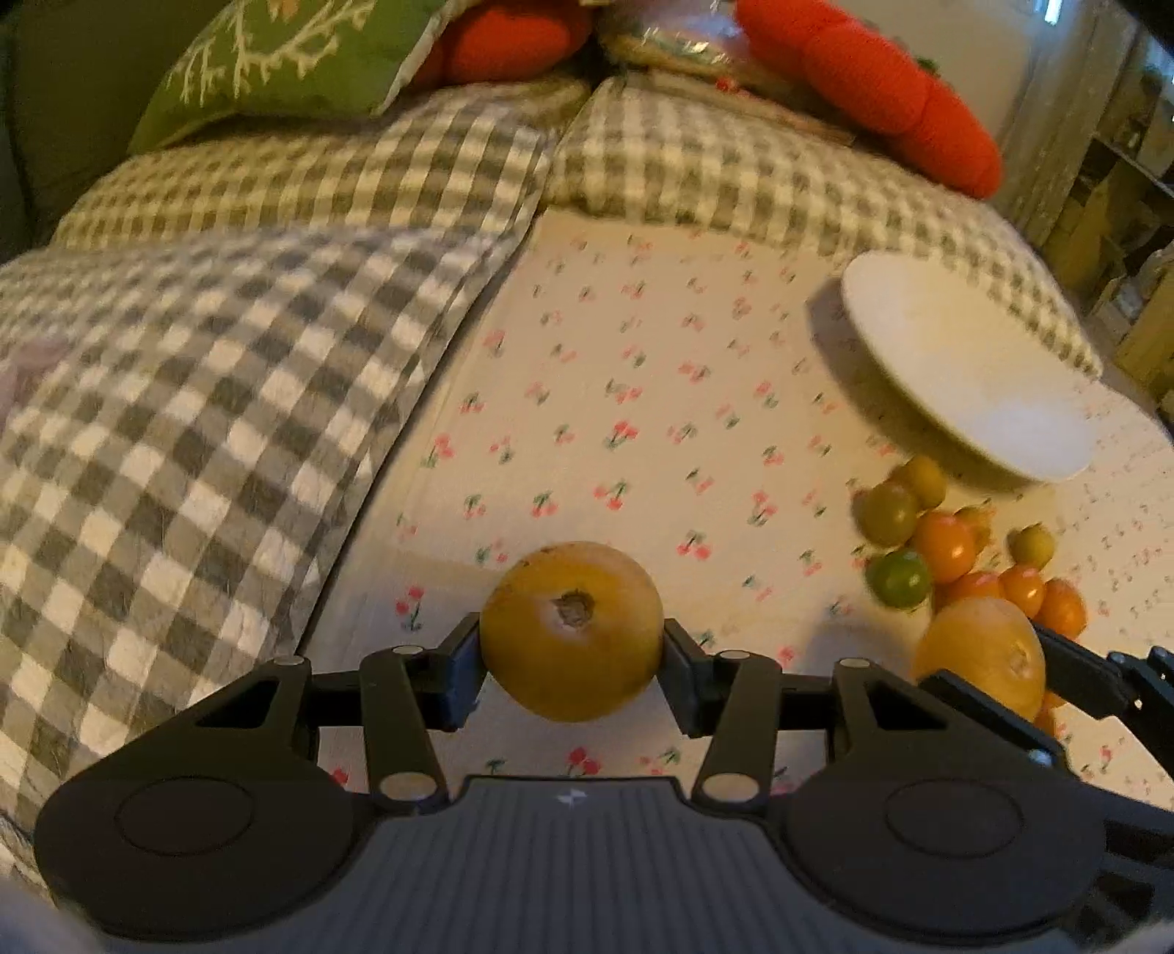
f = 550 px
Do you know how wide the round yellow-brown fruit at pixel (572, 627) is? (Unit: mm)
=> 45
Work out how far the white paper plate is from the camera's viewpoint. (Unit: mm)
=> 319
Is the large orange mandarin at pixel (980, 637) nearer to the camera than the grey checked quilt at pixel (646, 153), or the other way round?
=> large orange mandarin
